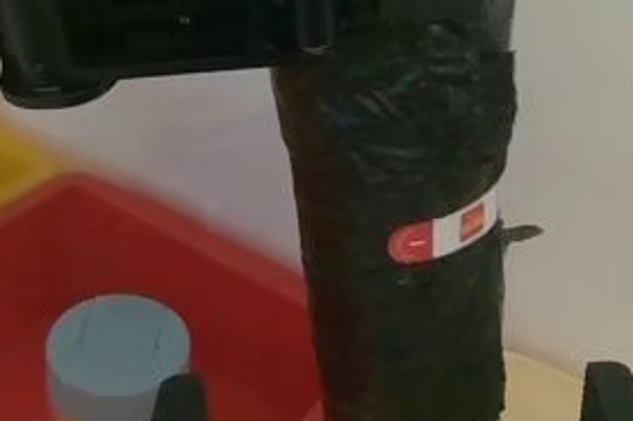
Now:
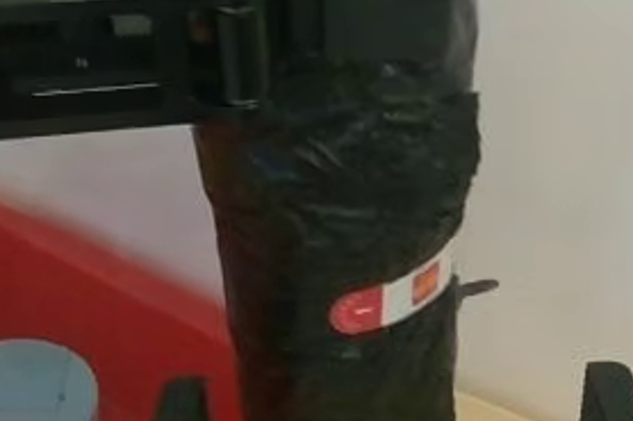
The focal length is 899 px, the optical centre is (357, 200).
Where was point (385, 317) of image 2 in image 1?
[436, 250]
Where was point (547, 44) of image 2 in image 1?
[598, 23]
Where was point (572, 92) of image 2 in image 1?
[622, 67]
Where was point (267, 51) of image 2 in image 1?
[323, 9]
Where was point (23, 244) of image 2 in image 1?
[123, 214]
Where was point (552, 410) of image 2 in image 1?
hidden
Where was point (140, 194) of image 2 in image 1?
[227, 169]
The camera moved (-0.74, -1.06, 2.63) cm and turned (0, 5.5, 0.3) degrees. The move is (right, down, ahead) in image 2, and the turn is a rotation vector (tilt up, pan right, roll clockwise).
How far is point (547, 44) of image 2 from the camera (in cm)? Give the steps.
In image 1: (598, 23)
Lens distortion: small
With the camera's turn undone = (598, 23) rotated by (0, -5.5, -0.3) degrees = (507, 26)
Shift in x = 507 - 547 = -40 px
Pixels from centre = 507 - 357 = 150 px
Depth = (focal length * move right - pixels from centre * move ahead) / shift = (899 * (-0.74) - 150 * 2.63) / (-40) = (-665.26 - 394.5) / (-40) = -1059.76 / (-40) = 26.5 cm
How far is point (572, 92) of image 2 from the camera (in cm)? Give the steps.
In image 1: (622, 67)
Lens distortion: small
With the camera's turn undone = (622, 67) rotated by (0, -5.5, -0.3) degrees = (530, 69)
Shift in x = 530 - 572 = -42 px
Pixels from centre = 530 - 357 = 173 px
Depth = (focal length * move right - pixels from centre * move ahead) / shift = (899 * (-0.74) - 173 * 2.63) / (-42) = (-665.26 - 454.99) / (-42) = -1120.25 / (-42) = 26.7 cm
